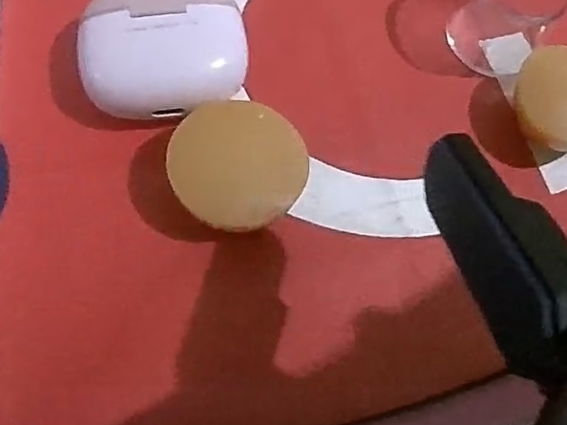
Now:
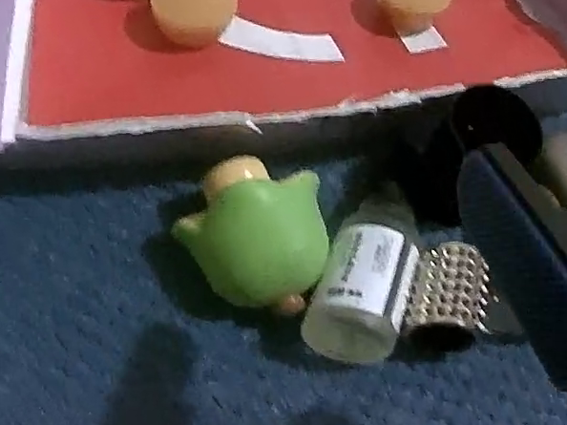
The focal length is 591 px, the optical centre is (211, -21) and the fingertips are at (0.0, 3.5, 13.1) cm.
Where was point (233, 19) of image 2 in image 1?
[300, 177]
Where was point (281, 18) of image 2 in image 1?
[370, 148]
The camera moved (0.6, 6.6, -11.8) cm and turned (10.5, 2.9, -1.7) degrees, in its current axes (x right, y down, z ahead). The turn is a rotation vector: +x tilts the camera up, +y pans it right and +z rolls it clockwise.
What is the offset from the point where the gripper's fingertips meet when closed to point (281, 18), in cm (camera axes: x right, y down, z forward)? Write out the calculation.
In image 1: (370, 148)
Lens distortion: large, but it has little effect on this depth
With the camera's turn undone = (370, 148) rotated by (-10.5, -2.9, 1.7) degrees = (342, 275)
Shift in y = 275 - 18 = 257 px
Pixels from centre = 275 - (-21) = 296 px
Depth = (focal length * move down - pixels from centre * move ahead) / shift = (591 * 6.6 - 296 * (-11.8)) / 257 = (3900.6 - (-3492.8)) / 257 = 7393.4 / 257 = 28.8 cm
Right of the camera = (x - centre x) * depth / focal length = (281 - 211) * 28.8 / 591 = 3.4 cm
Down from the camera = (y - centre y) * depth / focal length = (18 - (-21)) * 28.8 / 591 = 1.9 cm
Offset = (right, down, depth) - fingertips = (3.4, 1.9, 28.8) - (0.0, 3.5, 13.1) = (3.4, -1.6, 15.7) cm
Between the fingers? no
